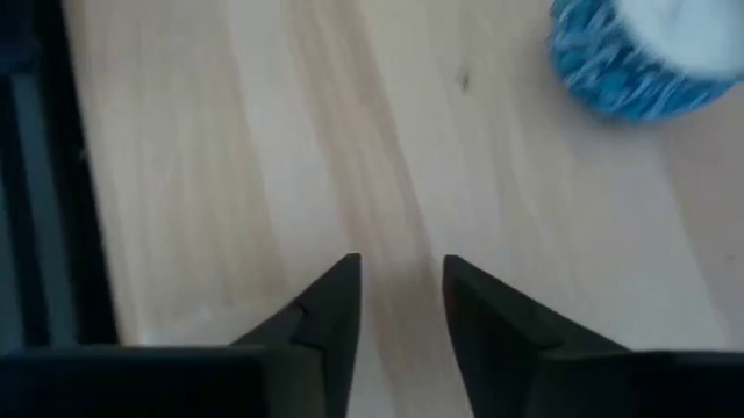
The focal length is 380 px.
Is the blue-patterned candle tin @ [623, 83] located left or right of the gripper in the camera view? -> right
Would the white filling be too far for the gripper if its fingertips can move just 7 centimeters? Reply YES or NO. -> YES
